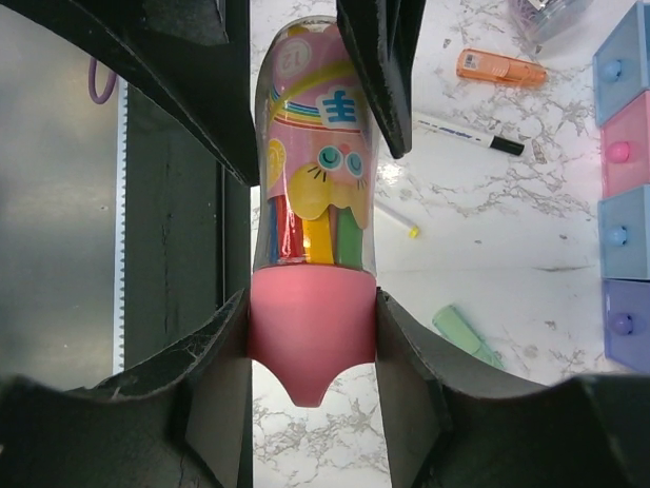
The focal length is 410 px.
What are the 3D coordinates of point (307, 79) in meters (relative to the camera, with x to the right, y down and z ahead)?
(-0.006, -0.056, 0.141)

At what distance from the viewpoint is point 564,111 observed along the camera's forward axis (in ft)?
1.34

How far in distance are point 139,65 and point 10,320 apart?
511 millimetres

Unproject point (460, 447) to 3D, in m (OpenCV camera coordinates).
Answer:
(0.020, 0.030, 0.060)

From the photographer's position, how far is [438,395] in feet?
0.23

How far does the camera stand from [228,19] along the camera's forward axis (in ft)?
1.57

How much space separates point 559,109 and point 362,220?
0.37m

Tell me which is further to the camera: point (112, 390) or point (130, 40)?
point (130, 40)

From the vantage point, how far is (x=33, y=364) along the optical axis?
484mm

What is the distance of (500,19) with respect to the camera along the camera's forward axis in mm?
425

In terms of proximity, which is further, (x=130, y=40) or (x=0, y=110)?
(x=0, y=110)

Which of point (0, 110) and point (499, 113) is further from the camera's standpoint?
point (0, 110)

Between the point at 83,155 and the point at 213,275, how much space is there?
22.5 cm

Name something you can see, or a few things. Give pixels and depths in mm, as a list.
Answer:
- orange eraser [499, 67]: 408 mm
- black-white pen [467, 134]: 413 mm
- green eraser [466, 334]: 393 mm

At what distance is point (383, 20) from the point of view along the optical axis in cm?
11.4

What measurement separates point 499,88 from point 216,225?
0.33 m

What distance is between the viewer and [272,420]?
43.1 cm

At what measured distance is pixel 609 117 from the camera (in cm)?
37.8
